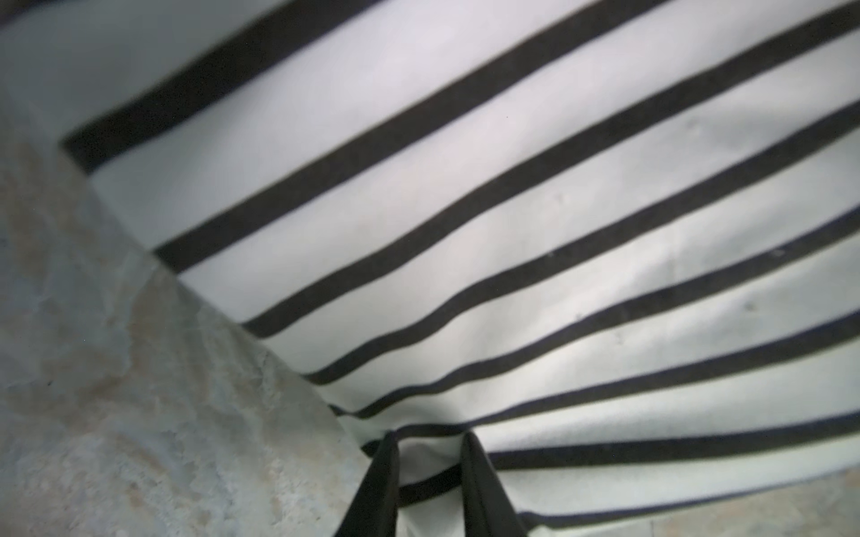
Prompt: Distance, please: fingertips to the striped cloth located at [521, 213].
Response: Approximately 7.3 centimeters

